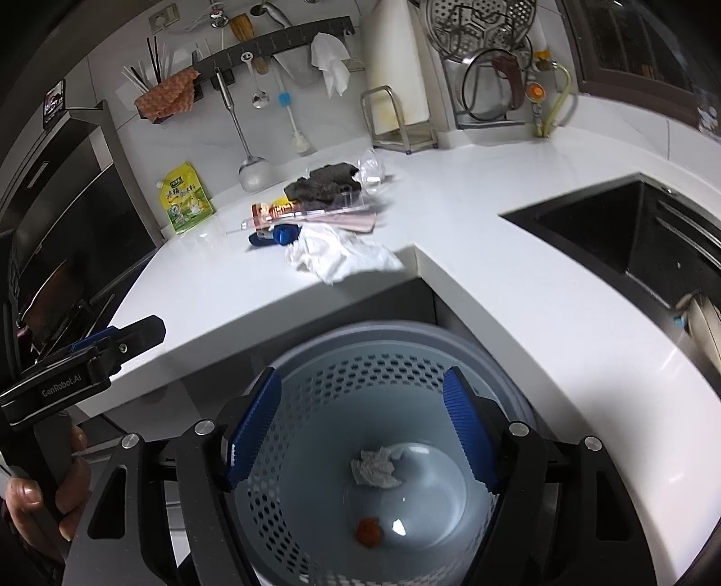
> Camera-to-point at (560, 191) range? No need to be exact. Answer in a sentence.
The camera is 26 cm from the point at (560, 191).
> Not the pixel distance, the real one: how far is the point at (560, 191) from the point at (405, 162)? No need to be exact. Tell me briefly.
Somewhere around 32 cm.
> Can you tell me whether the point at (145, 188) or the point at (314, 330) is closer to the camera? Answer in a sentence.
The nearer one is the point at (314, 330).
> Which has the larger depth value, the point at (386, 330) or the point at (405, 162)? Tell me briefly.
Farther: the point at (405, 162)
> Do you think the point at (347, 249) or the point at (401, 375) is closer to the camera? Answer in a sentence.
The point at (347, 249) is nearer.
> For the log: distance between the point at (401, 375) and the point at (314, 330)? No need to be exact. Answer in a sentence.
It's about 11 cm.
